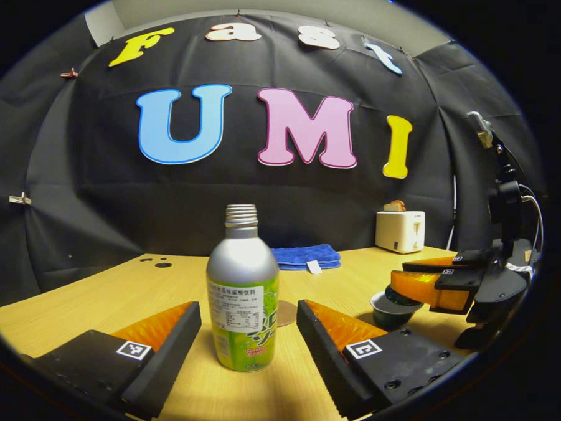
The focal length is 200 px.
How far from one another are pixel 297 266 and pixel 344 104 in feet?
2.095

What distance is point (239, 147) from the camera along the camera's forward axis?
552 millimetres

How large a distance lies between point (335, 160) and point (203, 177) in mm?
426

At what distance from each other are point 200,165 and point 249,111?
0.242 m

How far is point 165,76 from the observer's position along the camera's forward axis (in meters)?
0.440

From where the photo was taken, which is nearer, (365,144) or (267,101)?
(267,101)

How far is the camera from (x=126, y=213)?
19.84 inches

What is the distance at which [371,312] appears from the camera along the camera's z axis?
0.865ft

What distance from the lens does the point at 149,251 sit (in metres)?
0.552

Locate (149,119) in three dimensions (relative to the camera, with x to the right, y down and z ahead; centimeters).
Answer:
(-38.9, -32.8, 45.6)

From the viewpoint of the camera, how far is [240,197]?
1.937 feet

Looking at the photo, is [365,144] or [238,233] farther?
[365,144]

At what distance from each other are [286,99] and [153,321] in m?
0.677

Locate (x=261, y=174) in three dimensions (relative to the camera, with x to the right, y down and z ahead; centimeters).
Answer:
(-5.5, -12.3, 59.1)

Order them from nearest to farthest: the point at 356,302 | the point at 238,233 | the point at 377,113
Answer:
1. the point at 238,233
2. the point at 356,302
3. the point at 377,113

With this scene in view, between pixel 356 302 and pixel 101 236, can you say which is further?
pixel 101 236

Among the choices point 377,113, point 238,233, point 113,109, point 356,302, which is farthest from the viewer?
point 377,113

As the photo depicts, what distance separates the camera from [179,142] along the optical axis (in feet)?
1.634

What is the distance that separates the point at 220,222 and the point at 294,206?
0.796 feet

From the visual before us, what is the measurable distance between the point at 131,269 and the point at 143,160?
377mm

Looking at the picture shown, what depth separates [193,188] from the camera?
549 millimetres

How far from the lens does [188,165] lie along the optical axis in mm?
528

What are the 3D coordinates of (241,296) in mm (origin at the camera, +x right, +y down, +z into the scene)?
(-26, 70, 129)
